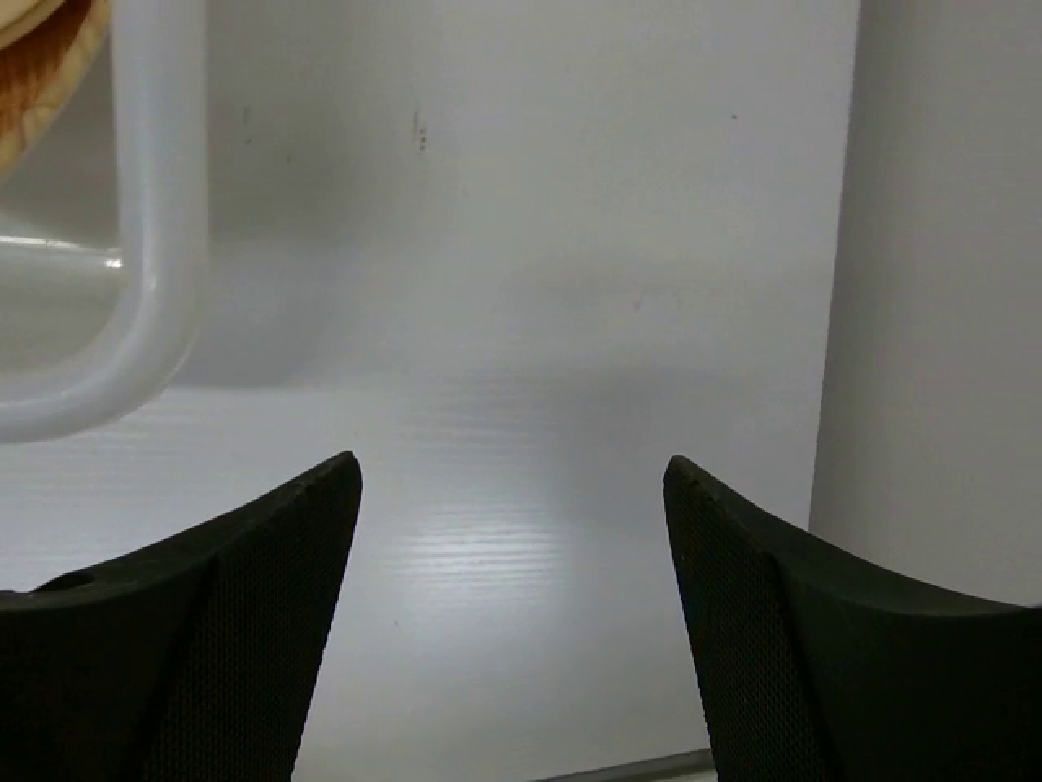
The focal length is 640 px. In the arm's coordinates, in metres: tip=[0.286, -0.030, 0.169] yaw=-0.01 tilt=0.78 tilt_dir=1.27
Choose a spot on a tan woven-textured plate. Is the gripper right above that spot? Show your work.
Tan woven-textured plate: pixel (44, 64)
Going straight down, the gripper lands at: (432, 385)
Error right in the picture ~ -0.127 m
Error up in the picture ~ 0.113 m
Picture right, in the arm's axes = (cos(yaw), sin(yaw)) = (cos(-0.01), sin(-0.01)) = (1.000, -0.010)
Picture up, in the arm's axes = (-sin(yaw), cos(yaw)) = (0.010, 1.000)
Move = error right * picture right + error up * picture up = -0.127 * (1.000, -0.010) + 0.113 * (0.010, 1.000) = (-0.126, 0.114) m
Target = tip + move = (0.286, -0.030) + (-0.126, 0.114) = (0.160, 0.084) m
Length of the move = sqrt((-0.126)**2 + 0.114**2) = 0.170 m
Lined up (within 0.02 m)? 0.170 >= 0.02, so no
